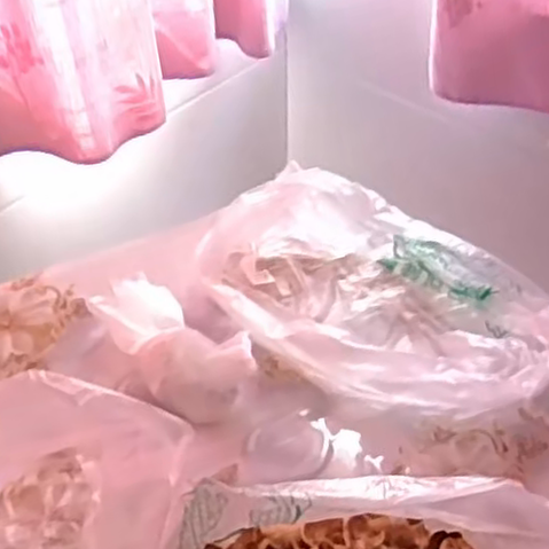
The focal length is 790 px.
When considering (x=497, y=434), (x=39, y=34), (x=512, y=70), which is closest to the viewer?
(x=497, y=434)

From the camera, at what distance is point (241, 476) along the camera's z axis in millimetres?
608

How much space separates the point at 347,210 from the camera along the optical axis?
76.8 cm

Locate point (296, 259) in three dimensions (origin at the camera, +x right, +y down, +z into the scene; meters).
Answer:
(0.023, -0.013, 0.777)

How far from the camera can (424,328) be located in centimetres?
71.0

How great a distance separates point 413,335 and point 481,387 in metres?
0.118

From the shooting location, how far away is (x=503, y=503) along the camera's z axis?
507 millimetres

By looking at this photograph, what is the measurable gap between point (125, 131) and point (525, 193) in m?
0.742

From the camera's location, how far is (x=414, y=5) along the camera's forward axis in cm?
141.5

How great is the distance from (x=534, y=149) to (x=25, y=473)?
3.624ft

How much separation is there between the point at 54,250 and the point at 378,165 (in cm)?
66.6

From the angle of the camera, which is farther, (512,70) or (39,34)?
(512,70)

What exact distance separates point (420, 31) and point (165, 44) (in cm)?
46.0

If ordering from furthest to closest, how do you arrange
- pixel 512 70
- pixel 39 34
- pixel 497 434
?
pixel 512 70
pixel 39 34
pixel 497 434

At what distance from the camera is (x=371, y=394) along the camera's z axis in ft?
2.085

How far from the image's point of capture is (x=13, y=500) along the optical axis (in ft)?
1.952

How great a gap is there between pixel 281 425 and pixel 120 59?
0.662 m

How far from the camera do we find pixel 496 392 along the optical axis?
596mm

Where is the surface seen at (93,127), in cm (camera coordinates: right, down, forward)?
(-23.9, -19.3, 111.0)

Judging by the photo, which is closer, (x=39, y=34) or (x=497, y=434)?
(x=497, y=434)

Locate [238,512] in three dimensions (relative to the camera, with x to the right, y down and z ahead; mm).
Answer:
(-24, 162, 523)

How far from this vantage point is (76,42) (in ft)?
3.453
